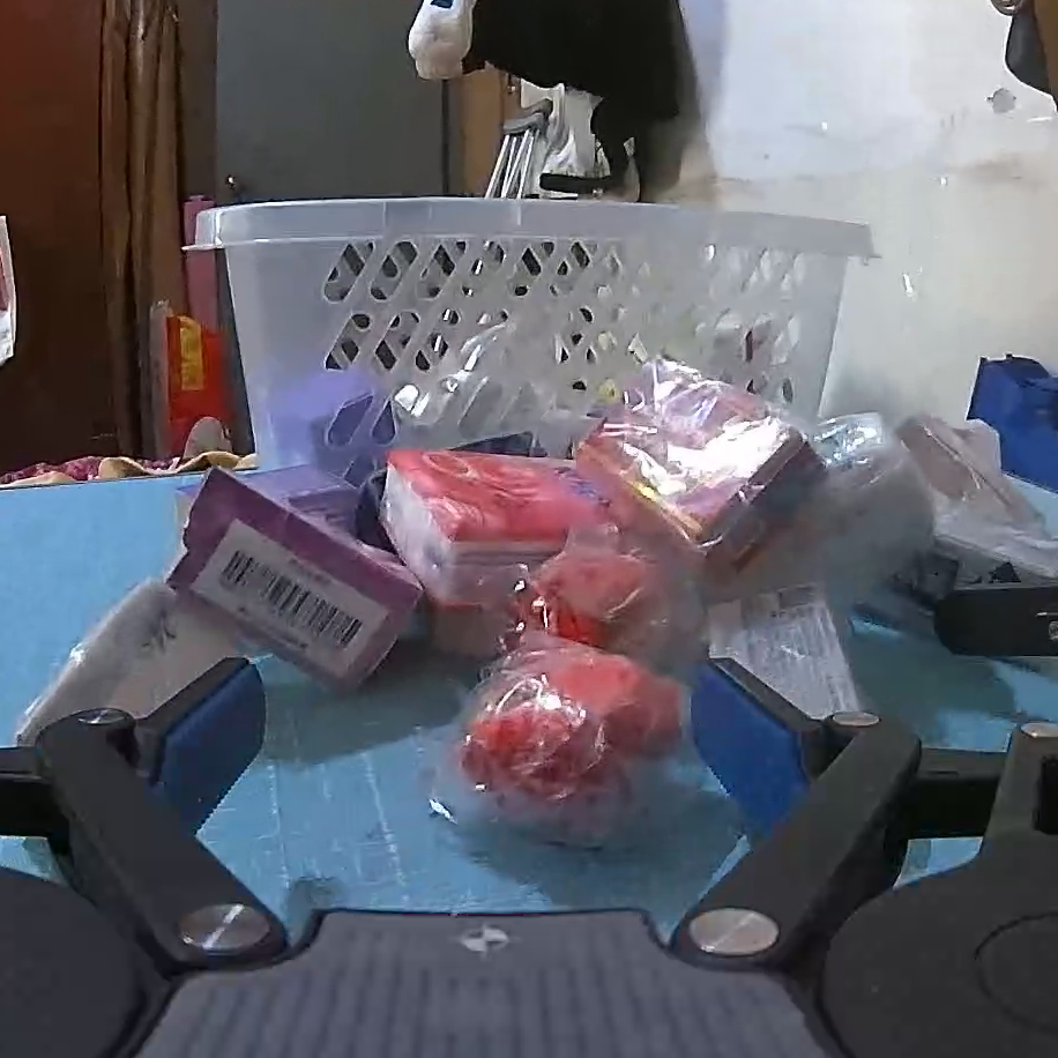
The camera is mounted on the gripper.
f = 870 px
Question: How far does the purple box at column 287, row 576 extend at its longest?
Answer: I'd guess 6.1 centimeters.

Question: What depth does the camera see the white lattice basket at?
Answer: That's 29.9 centimeters.

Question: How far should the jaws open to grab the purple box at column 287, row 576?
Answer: Around 3.4 centimeters across.

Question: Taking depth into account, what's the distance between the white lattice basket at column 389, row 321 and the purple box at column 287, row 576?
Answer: About 12.1 centimeters, straight-line.

